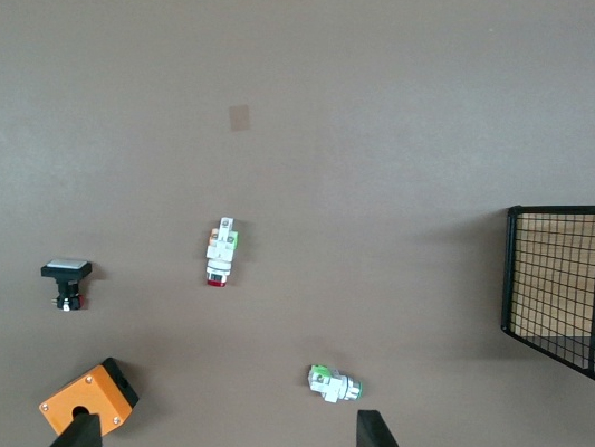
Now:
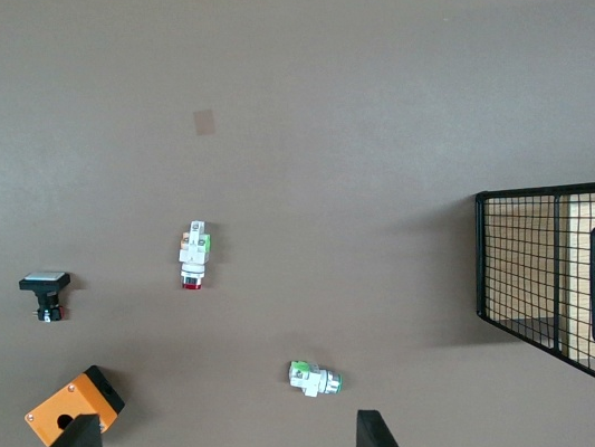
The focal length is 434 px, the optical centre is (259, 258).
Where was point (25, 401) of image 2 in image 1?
[40, 390]
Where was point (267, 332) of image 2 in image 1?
[289, 334]
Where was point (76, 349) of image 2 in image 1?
[93, 340]
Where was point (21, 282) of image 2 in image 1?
[43, 268]
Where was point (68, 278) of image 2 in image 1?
[90, 268]
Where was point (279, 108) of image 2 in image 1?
[317, 109]
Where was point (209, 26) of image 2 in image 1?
[251, 20]
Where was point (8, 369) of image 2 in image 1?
[22, 356]
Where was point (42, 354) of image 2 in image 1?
[59, 343]
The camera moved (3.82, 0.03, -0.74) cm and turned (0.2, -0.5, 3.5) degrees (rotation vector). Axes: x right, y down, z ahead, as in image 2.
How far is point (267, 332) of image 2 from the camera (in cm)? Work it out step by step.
In image 1: (289, 334)
Lens distortion: small
Without the rotation = (289, 334) rotated by (-0.2, 0.5, -3.5) degrees = (297, 334)
Shift in x = 297 - 267 = 30 px
Pixels from centre = 297 - 259 = 38 px
Depth = (focal length * move right - pixels from centre * move ahead) / shift = (434 * 3.82 - 38 * (-0.74)) / 30 = (1657.88 - (-28.12)) / 30 = 1686 / 30 = 56.2 cm
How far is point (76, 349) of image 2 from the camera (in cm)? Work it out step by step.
In image 1: (93, 340)
Lens distortion: small
Without the rotation = (93, 340) rotated by (-0.2, 0.5, -3.5) degrees = (103, 351)
Shift in x = 103 - 76 = 27 px
Pixels from centre = 103 - 259 = -156 px
Depth = (focal length * move right - pixels from centre * move ahead) / shift = (434 * 3.82 - (-156) * (-0.74)) / 27 = (1657.88 - 115.44) / 27 = 1542.44 / 27 = 57.1 cm
